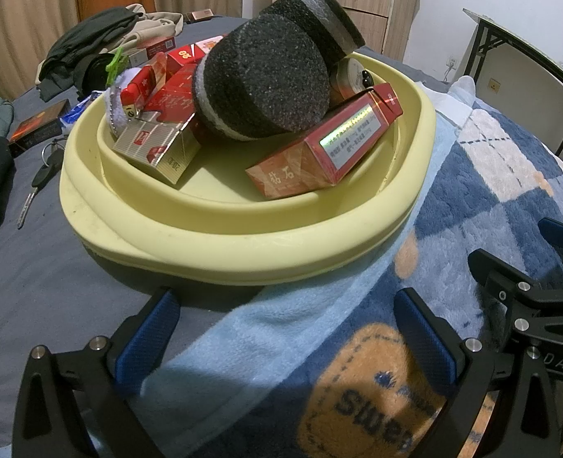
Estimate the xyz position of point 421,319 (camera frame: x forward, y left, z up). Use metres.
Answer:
(0.082, -0.053, -0.035)

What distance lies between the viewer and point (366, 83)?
0.160 metres

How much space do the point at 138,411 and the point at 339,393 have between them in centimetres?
8.0

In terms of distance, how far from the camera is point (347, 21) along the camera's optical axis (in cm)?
10.6

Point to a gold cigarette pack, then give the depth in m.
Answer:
(157,145), 0.123 m

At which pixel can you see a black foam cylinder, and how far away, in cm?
[264,79], 9.5 cm

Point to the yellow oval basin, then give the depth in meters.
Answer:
(247, 248), 0.084 meters

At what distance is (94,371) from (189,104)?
5.47 inches

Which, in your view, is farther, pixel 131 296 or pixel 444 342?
pixel 131 296

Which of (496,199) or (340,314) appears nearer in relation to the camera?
(340,314)

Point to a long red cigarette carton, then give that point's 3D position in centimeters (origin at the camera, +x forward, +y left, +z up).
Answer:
[329,149], at (11.0, -2.2, 3.6)

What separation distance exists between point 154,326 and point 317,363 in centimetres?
6.5

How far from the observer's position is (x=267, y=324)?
0.094 m

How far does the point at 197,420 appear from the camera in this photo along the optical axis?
0.241ft

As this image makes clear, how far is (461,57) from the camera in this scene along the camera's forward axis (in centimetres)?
120.8

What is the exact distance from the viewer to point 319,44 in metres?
0.115

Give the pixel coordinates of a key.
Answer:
(33, 190)

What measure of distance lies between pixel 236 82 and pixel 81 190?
0.314 ft

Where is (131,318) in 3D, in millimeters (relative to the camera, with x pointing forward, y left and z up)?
(78, 56, -34)

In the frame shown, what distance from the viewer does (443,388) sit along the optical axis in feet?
0.187

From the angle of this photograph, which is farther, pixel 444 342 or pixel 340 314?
pixel 340 314

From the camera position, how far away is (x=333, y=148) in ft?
0.365
